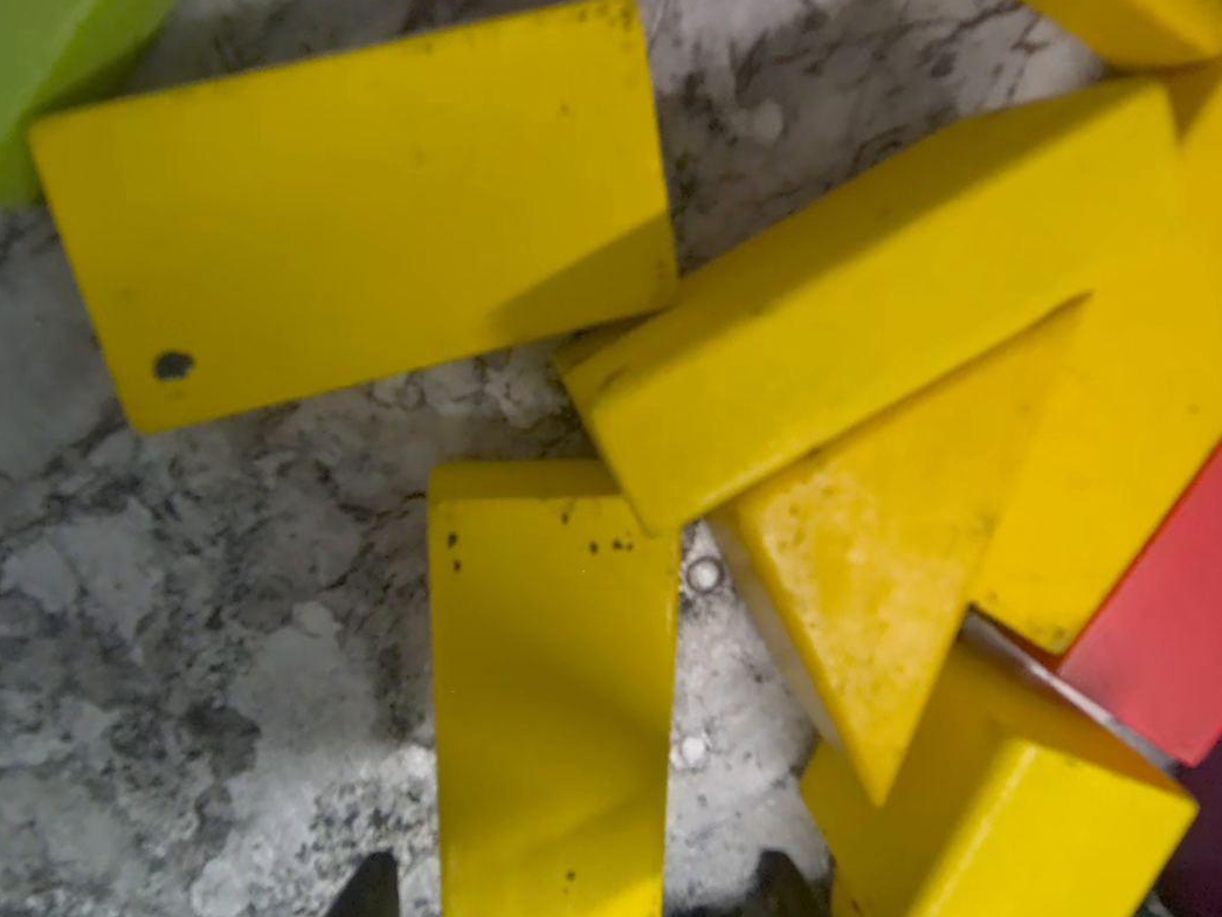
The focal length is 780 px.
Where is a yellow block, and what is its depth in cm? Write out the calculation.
Pixel: (550, 574)
Edges: (436, 709), (670, 704)
Apparent span = √((670 - 436)² + (709 - 704)²) = 234 px
Real span ≈ 2.8 cm
Distance from the camera = focal length · real span / apparent span = 780 · 2.8 / 234 = 9.3 cm
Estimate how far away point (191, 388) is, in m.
0.08
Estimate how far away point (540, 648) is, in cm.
9.2
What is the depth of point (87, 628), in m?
0.10
